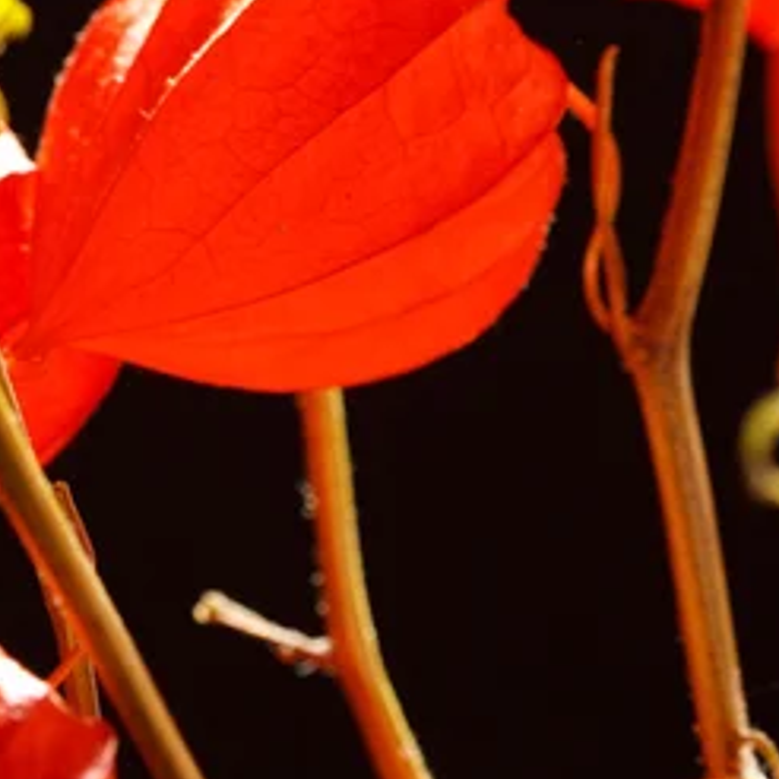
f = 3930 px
Prompt: Do you know how wide the thin brown branch at (x=264, y=631) is, in mm? Answer in a sentence.
Response: To grasp the thin brown branch at (x=264, y=631), the gripper must open about 2 mm.

Prompt: What is the longest measurement of the thin brown branch at (x=264, y=631), in mm? Answer in a sentence.
Response: Measured along its longest side, the thin brown branch at (x=264, y=631) is about 14 mm.

Prompt: Can you tell how far the thin brown branch at (x=264, y=631) is from the camera, in mm? Answer in a sentence.
Response: The depth at the thin brown branch at (x=264, y=631) is 371 mm.

Prompt: Please report the distance between the lens and the dried stem at (x=726, y=17). [mm] Answer in a sentence.
Response: The dried stem at (x=726, y=17) has a depth from the camera of 318 mm.

Prompt: Work out how far the thin brown branch at (x=264, y=631) is from the dried stem at (x=726, y=17). [mm] Answer in a sentence.
Response: The vector from the thin brown branch at (x=264, y=631) to the dried stem at (x=726, y=17) has a length of 89 mm.

